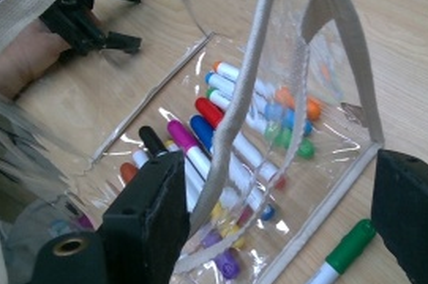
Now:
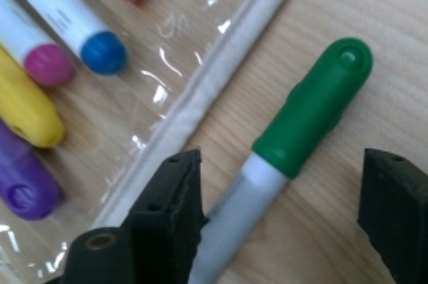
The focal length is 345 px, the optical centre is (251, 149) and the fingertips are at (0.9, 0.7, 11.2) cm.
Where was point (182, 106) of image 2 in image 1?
[296, 238]
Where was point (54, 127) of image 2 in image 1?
[240, 241]
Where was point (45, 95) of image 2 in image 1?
[237, 226]
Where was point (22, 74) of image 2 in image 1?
[229, 217]
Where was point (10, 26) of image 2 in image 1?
[227, 197]
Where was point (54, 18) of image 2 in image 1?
[248, 196]
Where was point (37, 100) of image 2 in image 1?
[234, 228]
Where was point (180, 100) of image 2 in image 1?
[296, 235]
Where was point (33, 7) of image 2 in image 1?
[240, 190]
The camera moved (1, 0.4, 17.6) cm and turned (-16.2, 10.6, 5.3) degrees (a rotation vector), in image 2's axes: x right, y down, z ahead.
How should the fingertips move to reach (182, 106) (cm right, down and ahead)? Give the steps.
In image 1: (296, 238)
Lens distortion: small
With the camera's turn undone = (296, 238) rotated by (16.2, -10.6, -5.3) degrees = (234, 137)
Shift in x = 234 - 182 = 52 px
Pixels from centre = 234 - 251 = -17 px
Depth = (focal length * move right - pixels from centre * move ahead) / shift = (345 * 1 - (-17) * 17.6) / 52 = (345 - (-299.2)) / 52 = 644.2 / 52 = 12.4 cm
Right of the camera = (x - centre x) * depth / focal length = (182 - 251) * 12.4 / 345 = -2.5 cm
Down from the camera = (y - centre y) * depth / focal length = (106 - 149) * 12.4 / 345 = -1.5 cm
From the fingertips = (right, down, depth) - fingertips = (-2.5, -1.5, 12.4) - (0.9, 0.7, 11.2) = (-3.4, -2.2, 1.2) cm
Is that point where the fingertips would close? no
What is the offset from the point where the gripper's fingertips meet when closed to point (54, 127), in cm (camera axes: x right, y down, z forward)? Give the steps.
In image 1: (240, 241)
Lens distortion: small
With the camera's turn undone = (240, 241) rotated by (16.2, -10.6, -5.3) degrees = (180, 146)
Shift in x = 180 - 54 = 126 px
Pixels from centre = 180 - 251 = -71 px
Depth = (focal length * move right - pixels from centre * move ahead) / shift = (345 * 1 - (-71) * 17.6) / 126 = (345 - (-1249.6)) / 126 = 1594.6 / 126 = 12.7 cm
Right of the camera = (x - centre x) * depth / focal length = (54 - 251) * 12.7 / 345 = -7.3 cm
Down from the camera = (y - centre y) * depth / focal length = (127 - 149) * 12.7 / 345 = -0.8 cm
From the fingertips = (right, down, depth) - fingertips = (-7.3, -0.8, 12.7) - (0.9, 0.7, 11.2) = (-8.2, -1.5, 1.5) cm
Is that point where the fingertips would close? no
